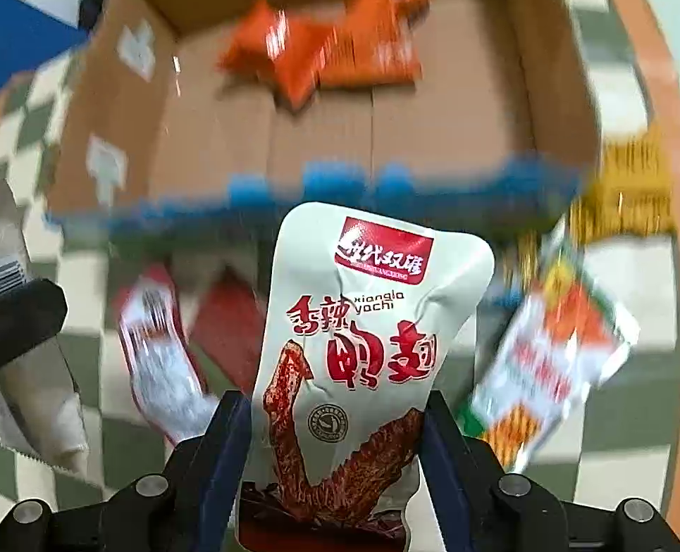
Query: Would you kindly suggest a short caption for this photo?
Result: Gripper with a snack packet above a checkered surface
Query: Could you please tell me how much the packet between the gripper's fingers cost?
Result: I'm sorry, but I can't tell the packet's price from this photo.
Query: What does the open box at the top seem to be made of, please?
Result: It seems to be cardboard.
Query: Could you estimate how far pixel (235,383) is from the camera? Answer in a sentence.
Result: From where the picture was taken, pixel (235,383) is about 13.5 in away.
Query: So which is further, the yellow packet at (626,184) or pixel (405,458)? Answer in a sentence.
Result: Checking the yellow packet at (626,184) against pixel (405,458), the farther from the camera turns out to be the yellow packet at (626,184).
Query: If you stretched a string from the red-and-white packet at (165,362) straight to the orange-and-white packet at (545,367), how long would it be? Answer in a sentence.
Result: From the red-and-white packet at (165,362) to the orange-and-white packet at (545,367) it is 12.4 in.
